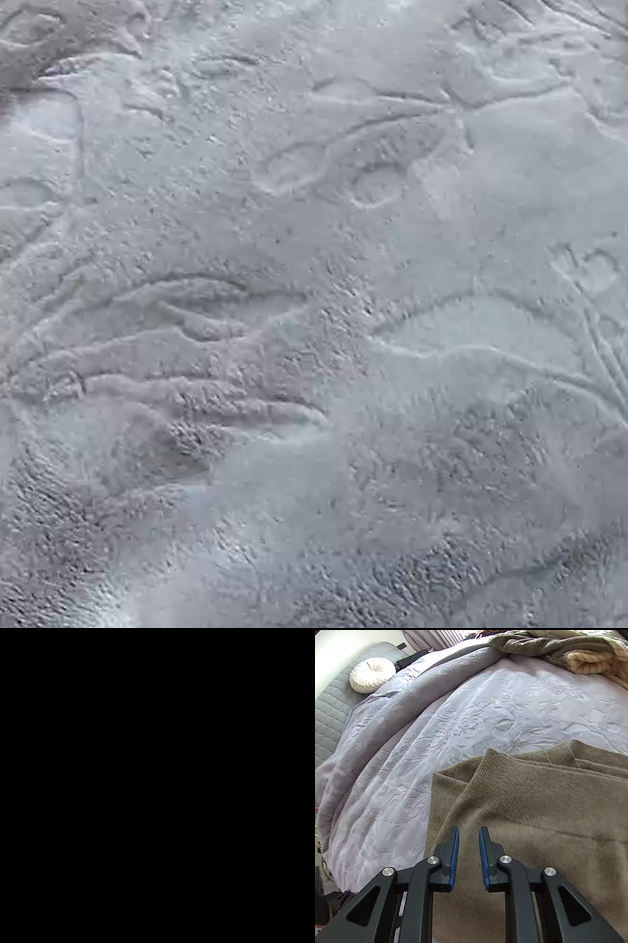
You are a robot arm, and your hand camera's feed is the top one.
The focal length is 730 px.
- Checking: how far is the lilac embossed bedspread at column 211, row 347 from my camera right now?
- The depth is 0.160 m.
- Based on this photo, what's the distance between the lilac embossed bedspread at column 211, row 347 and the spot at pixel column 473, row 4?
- Approximately 0.136 m.
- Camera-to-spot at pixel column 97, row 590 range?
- 0.135 m or so.
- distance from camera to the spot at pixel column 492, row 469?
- I'd say 0.149 m.
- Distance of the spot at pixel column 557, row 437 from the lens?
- Roughly 0.153 m from the viewpoint.
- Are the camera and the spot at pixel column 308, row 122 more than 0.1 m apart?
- yes
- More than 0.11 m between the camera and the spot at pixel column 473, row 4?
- yes
